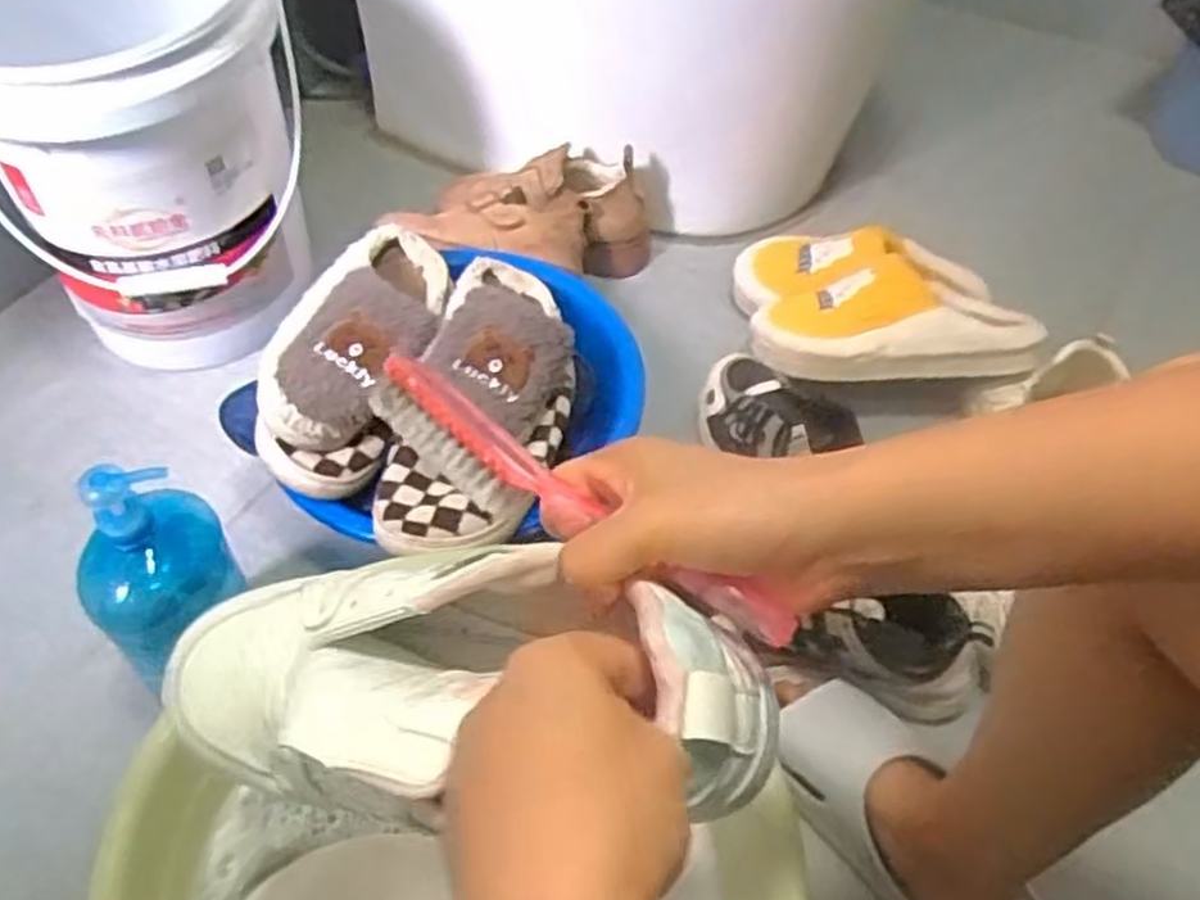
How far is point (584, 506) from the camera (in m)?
0.356
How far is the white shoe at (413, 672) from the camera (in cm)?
35.2
